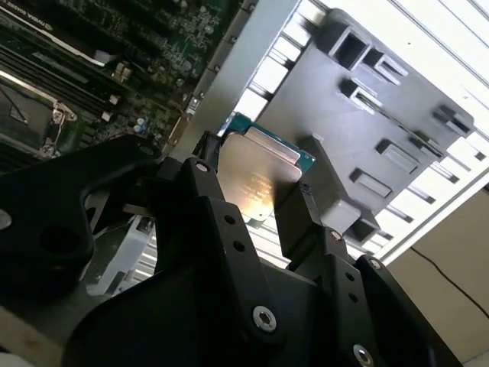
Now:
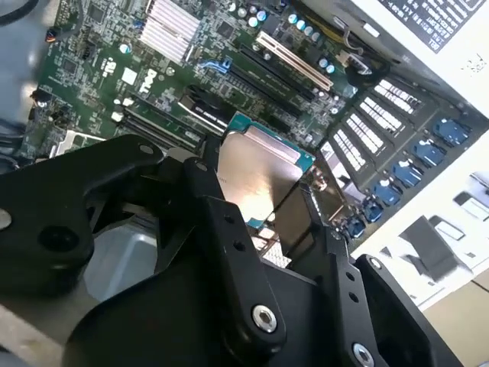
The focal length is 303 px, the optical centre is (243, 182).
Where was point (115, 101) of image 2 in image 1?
out of view
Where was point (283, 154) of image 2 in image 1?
moved
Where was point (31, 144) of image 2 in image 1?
out of view
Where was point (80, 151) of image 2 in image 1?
on the gripper
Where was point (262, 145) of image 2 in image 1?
moved
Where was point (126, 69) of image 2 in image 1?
out of view
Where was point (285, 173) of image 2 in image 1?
moved
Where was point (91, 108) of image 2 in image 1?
out of view
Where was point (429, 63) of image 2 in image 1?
out of view
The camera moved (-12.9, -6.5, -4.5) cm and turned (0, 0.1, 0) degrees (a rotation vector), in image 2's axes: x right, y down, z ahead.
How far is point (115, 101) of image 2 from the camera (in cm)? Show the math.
Same point in image 1: out of view, so can't triangulate
Estimated depth ≈ 31.0 cm
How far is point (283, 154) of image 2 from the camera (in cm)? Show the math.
Same point in image 1: it moved, so can't triangulate
Estimated depth ≈ 14.1 cm
